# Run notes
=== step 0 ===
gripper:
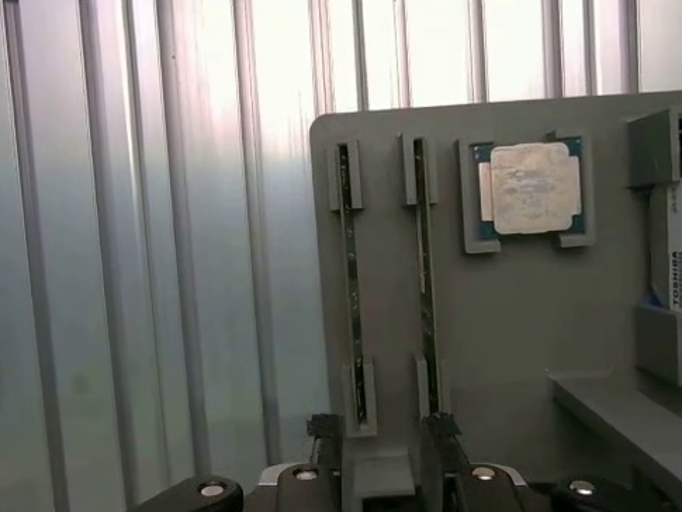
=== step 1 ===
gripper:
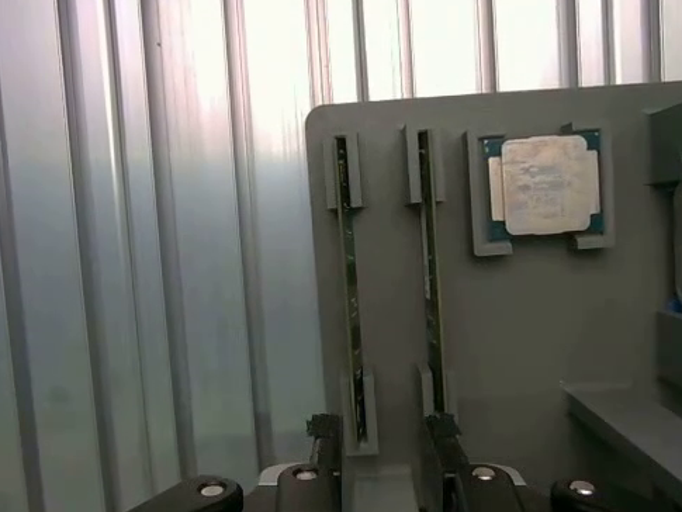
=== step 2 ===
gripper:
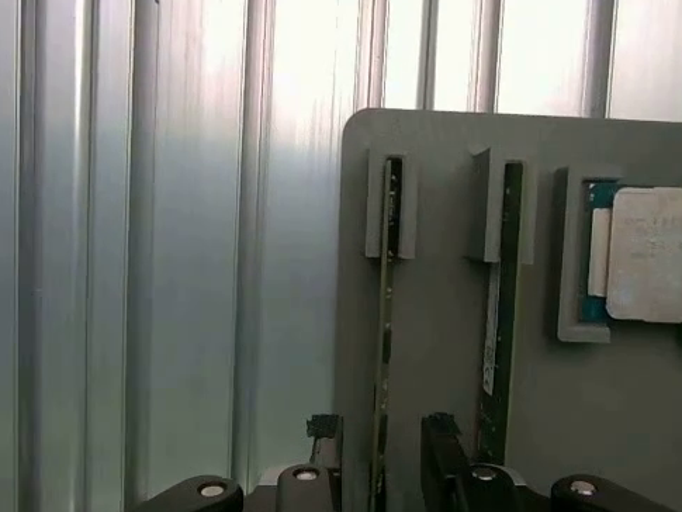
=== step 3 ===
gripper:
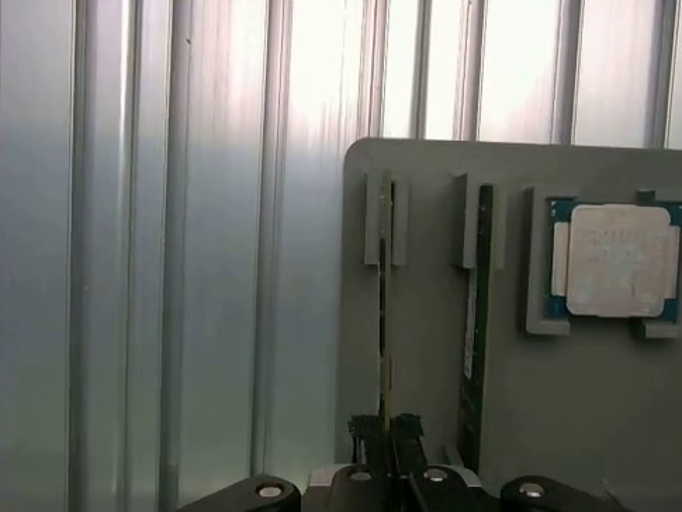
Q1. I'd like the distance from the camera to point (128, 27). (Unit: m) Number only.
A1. 0.231

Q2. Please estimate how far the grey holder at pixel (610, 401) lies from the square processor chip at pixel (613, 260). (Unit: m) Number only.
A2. 0.061

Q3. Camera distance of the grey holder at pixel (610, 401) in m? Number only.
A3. 0.226

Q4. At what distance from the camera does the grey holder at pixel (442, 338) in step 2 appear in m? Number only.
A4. 0.191

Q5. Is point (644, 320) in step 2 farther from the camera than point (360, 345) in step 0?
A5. no

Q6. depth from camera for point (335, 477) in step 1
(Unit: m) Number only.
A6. 0.108

